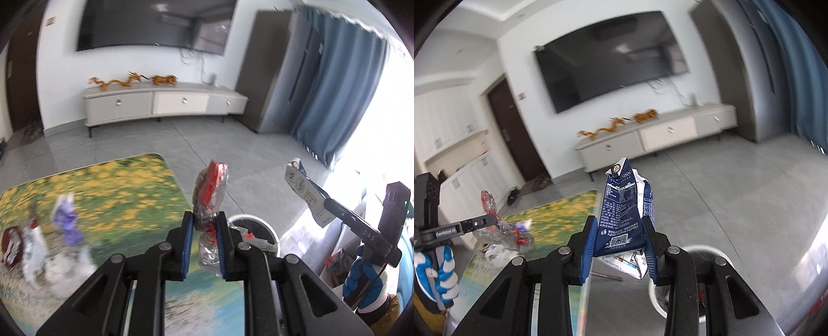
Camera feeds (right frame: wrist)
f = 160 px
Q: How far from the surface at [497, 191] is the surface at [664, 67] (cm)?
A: It comes to 294.7 cm.
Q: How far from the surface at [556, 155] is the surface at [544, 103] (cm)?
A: It comes to 66.6 cm.
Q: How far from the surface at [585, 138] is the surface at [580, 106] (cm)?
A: It comes to 35.9 cm.
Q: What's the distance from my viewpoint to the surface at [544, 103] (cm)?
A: Its depth is about 154.9 cm.
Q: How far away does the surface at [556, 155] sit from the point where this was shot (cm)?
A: 185.9 cm or so.
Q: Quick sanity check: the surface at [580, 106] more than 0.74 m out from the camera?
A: yes
